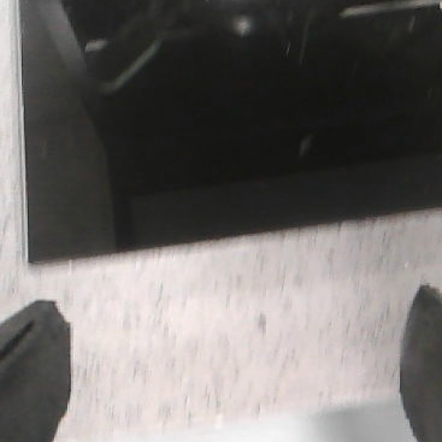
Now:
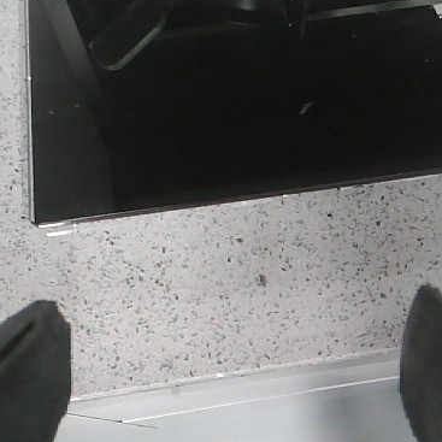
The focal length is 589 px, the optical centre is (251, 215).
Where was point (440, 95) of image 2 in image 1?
out of view
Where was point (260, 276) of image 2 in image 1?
[260, 315]
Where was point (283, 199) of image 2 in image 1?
[284, 234]
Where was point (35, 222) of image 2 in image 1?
[29, 260]
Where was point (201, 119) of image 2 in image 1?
[200, 151]
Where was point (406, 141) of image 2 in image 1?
[409, 173]
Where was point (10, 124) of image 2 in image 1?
[5, 156]
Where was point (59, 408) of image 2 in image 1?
on the gripper
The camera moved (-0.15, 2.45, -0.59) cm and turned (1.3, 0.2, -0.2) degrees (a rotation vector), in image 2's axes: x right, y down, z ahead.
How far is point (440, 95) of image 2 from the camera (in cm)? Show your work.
Match in image 1: out of view, so can't triangulate
Estimated depth ≈ 31.9 cm
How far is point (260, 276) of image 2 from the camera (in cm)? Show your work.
Match in image 1: (260, 315)
Lens distortion: small
Corrected for the turn = (260, 315) rotated by (-1.3, -0.2, 0.2) degrees = (258, 329)
Shift in y = 329 − 276 = 53 px
Pixels from centre = 329 − 215 = 114 px
Depth = (focal length × move down − pixels from centre × move ahead) / shift = (589 × 2.45 − 114 × (-0.59)) / 53 = (1443.05 − (-67.26)) / 53 = 1510.31 / 53 = 28.5 cm
